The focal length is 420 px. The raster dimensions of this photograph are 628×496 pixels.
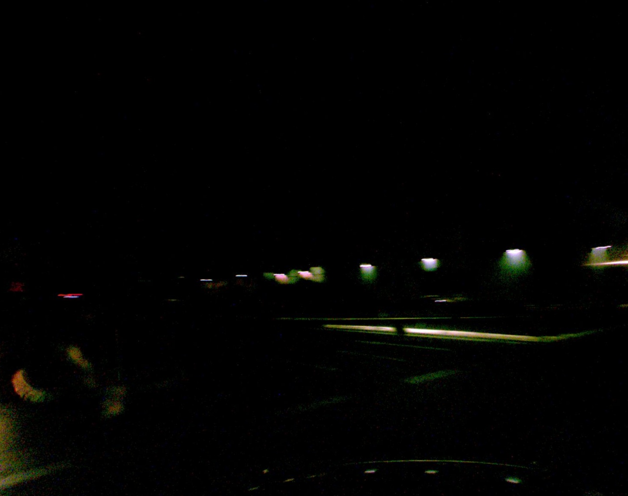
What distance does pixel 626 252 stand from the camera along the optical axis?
46.2 meters

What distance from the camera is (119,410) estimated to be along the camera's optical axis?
7.48m

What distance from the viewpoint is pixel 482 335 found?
529 inches

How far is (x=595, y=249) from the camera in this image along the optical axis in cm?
3833

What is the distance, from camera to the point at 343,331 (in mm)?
18179

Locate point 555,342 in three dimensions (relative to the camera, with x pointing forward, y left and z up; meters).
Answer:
(10.84, -7.25, -2.70)

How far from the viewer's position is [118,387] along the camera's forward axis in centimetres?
890

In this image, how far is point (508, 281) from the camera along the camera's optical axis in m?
41.7

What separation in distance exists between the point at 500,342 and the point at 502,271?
112ft

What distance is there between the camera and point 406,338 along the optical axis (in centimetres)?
1448

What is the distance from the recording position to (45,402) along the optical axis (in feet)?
29.0

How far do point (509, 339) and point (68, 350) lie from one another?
17.2m

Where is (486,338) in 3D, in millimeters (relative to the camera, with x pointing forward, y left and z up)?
(12973, -6009, -2952)

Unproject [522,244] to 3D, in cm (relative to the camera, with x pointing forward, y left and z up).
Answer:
(4057, -2258, 59)

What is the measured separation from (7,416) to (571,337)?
13.8m
